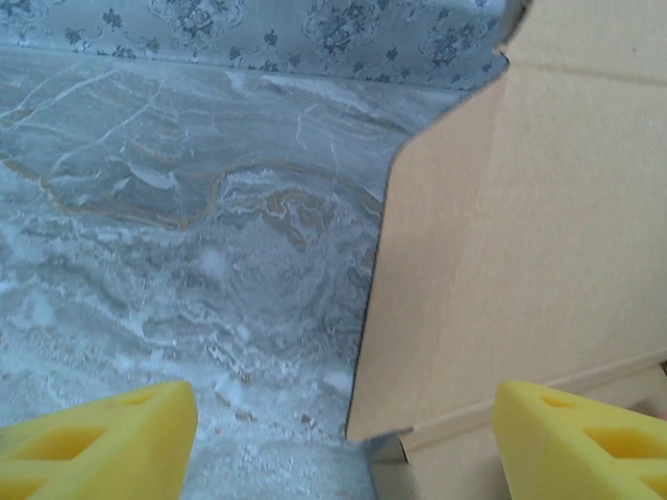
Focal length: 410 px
Input: If the hand sits mid-frame, which side of it, left or right, has less room to spare because of the box at pixel (522, 260)?
Output: right
Input: With 12 o'clock as straight ahead, which is closer to the direction of the box at pixel (522, 260) for a viewer at the camera looking where it looks: 3 o'clock or 9 o'clock?
Output: 3 o'clock
